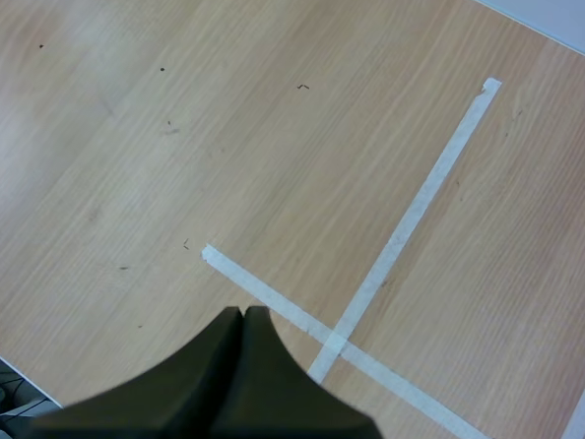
The estimated depth of pixel (401, 265) from the camera is 0.282m.
The camera is separated from pixel (60, 141) by 0.307m.
Pixel (109, 397) lies at roughly 0.060m from the camera.
